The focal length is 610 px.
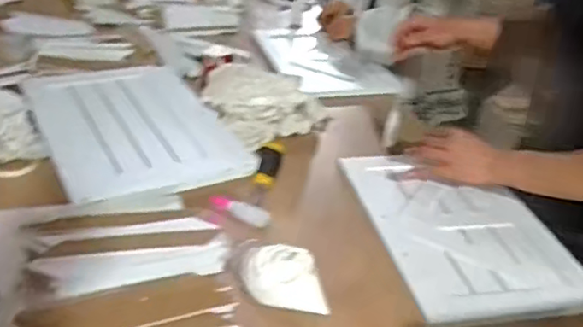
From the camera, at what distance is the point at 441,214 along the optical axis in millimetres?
999

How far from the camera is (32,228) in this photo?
85.9 centimetres

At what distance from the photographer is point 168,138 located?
3.467 ft

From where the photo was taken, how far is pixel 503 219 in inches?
38.85

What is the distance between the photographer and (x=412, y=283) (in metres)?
0.865

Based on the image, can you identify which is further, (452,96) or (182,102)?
(452,96)

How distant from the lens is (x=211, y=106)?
119.4 cm

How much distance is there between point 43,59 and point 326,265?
872mm

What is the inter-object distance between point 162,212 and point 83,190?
0.390ft

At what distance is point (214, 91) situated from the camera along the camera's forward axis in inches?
48.06

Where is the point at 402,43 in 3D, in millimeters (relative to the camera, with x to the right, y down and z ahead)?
(199, -217, 1104)

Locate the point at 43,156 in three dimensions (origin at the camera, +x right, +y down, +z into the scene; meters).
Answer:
(-0.415, -0.011, 1.025)

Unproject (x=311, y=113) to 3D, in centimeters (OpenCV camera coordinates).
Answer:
(4.0, -10.2, 123.8)

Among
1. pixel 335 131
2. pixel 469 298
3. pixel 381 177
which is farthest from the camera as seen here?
pixel 335 131

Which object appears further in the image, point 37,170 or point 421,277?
point 37,170

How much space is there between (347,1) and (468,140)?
88.7 centimetres

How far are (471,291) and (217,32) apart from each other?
1048 millimetres

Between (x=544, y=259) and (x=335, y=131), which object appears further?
(x=335, y=131)

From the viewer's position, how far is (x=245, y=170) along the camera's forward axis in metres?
1.067

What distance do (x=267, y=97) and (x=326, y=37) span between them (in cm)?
59.8

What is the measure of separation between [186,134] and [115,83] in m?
0.241

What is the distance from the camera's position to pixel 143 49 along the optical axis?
5.046ft

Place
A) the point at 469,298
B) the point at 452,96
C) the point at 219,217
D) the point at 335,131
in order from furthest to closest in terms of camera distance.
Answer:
the point at 452,96 → the point at 335,131 → the point at 219,217 → the point at 469,298
